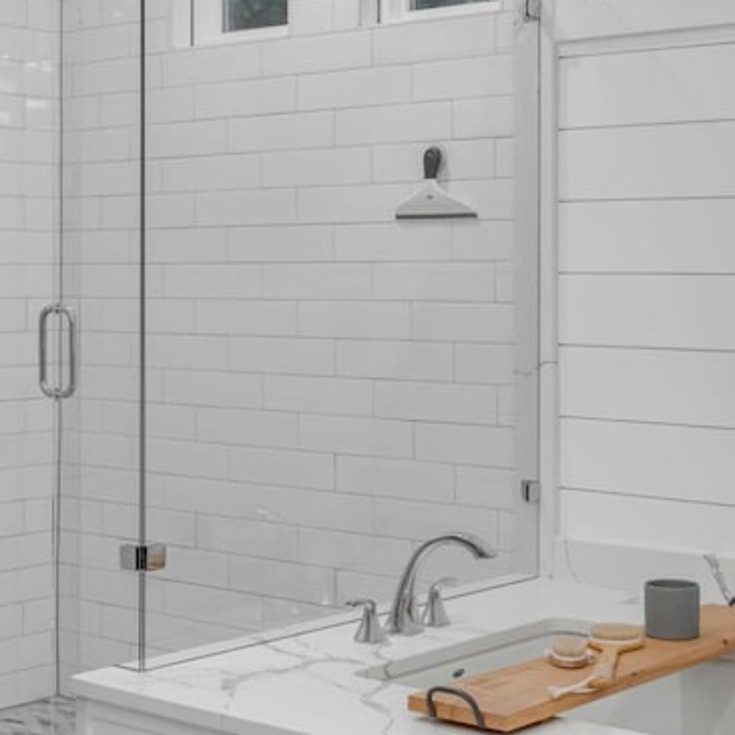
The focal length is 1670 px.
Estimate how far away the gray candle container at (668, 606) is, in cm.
289.5
